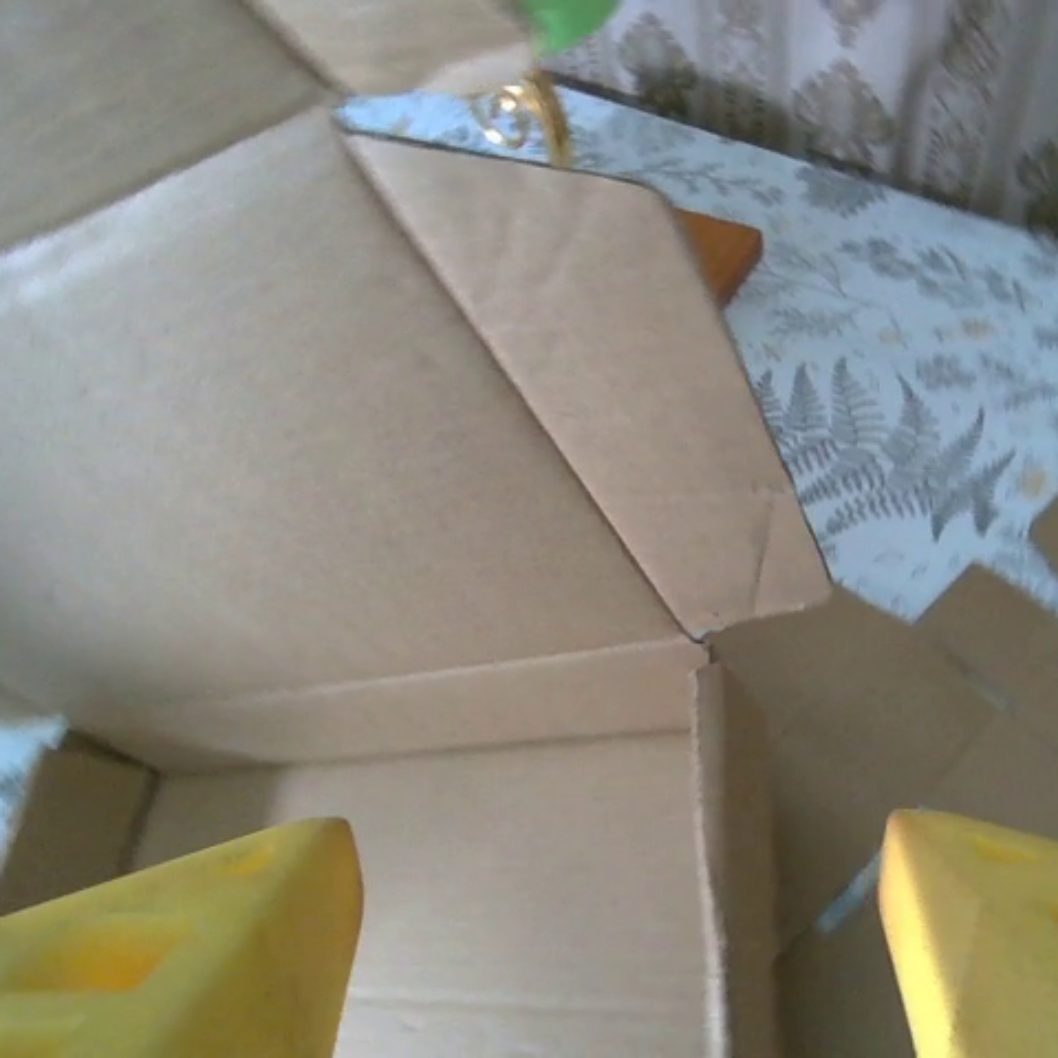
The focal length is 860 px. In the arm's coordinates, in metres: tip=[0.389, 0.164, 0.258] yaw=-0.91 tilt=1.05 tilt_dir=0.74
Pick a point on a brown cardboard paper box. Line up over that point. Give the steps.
Brown cardboard paper box: at (322, 479)
Where the gripper would land: (711, 1021)
Error right in the image: about -0.075 m
Error up in the image: about 0.100 m
Image right, in the arm's axes = (cos(yaw), sin(yaw)) = (cos(-0.91), sin(-0.91)) = (0.614, -0.790)
Image up, in the arm's axes = (-sin(yaw), cos(yaw)) = (0.790, 0.614)
Move = error right * image right + error up * image up = -0.075 * (0.614, -0.790) + 0.100 * (0.790, 0.614) = (0.033, 0.121) m
New position = tip + move = (0.389, 0.164) + (0.033, 0.121) = (0.422, 0.285) m
Length of the move = sqrt(0.033^2 + 0.121^2) = 0.125 m
Lined up before the move (within 0.02 m)? 0.125 >= 0.02, so no
